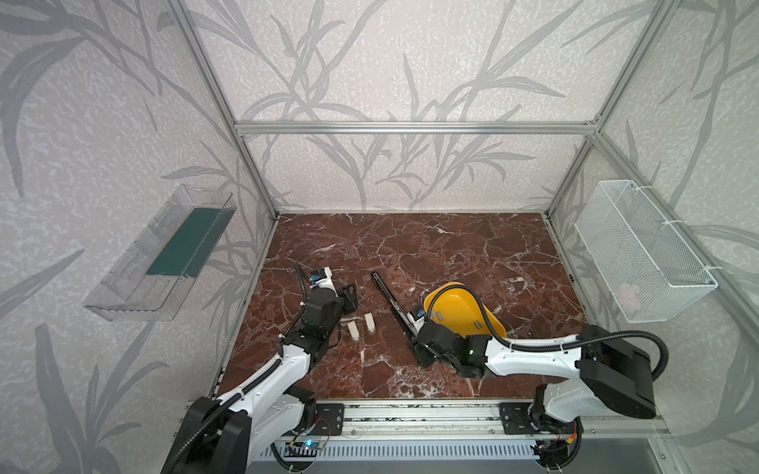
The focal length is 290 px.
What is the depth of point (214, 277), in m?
0.897
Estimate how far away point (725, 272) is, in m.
0.610
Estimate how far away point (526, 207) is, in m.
1.284
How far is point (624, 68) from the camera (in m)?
0.837
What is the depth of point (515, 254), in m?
1.108
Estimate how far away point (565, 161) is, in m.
1.097
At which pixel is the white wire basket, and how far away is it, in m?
(644, 280), 0.782 m
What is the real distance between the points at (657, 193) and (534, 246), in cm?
42.3
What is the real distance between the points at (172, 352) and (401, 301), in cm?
63.3
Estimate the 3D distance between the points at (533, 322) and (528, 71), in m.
0.770
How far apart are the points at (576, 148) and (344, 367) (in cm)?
107.7
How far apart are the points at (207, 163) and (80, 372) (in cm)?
57.6
